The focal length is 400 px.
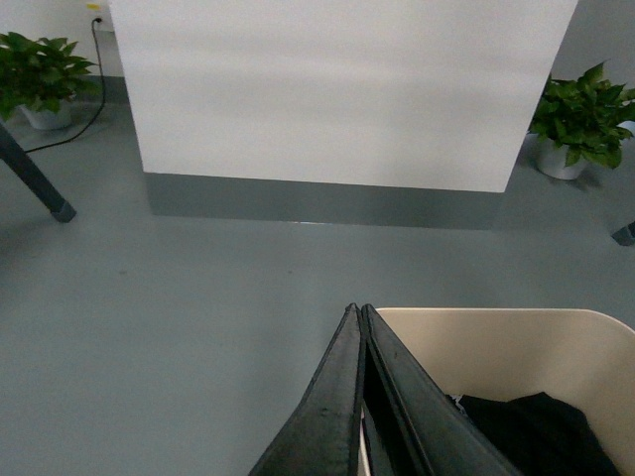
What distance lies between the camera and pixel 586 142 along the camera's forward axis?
1274 millimetres

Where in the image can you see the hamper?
[515,348]

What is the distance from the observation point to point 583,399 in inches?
21.72

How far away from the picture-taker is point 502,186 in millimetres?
991

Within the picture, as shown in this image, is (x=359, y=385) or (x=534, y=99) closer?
(x=359, y=385)

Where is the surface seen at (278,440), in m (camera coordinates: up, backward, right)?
(-0.030, -0.059, -0.006)

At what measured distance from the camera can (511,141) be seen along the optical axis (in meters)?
0.911

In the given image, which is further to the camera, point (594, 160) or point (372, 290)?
point (594, 160)

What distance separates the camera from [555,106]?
1277 millimetres

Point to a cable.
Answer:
(102, 83)

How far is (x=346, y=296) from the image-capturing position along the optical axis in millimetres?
845

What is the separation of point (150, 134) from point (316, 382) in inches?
36.88

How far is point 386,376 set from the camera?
74mm

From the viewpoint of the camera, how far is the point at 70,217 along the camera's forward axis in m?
0.990

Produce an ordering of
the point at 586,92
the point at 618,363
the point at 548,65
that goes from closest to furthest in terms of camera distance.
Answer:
the point at 618,363, the point at 548,65, the point at 586,92

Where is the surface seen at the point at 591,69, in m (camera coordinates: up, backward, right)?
(0.590, -1.331, 0.933)

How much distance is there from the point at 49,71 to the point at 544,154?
168.0cm

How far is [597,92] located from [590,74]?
7.4cm

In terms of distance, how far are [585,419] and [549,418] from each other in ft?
0.165
